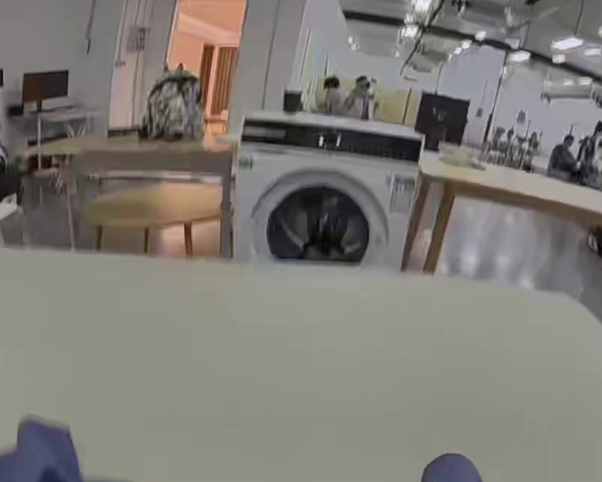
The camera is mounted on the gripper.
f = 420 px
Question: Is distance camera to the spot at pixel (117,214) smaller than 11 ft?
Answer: yes

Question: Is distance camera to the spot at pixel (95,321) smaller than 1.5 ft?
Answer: no

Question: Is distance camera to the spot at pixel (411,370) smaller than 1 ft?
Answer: no

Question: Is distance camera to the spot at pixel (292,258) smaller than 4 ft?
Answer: no

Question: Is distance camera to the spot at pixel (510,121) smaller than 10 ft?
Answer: no

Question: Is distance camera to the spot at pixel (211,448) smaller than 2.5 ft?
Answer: yes

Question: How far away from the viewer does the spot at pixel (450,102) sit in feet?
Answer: 24.3 ft

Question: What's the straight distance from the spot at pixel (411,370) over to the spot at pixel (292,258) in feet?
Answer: 3.2 ft

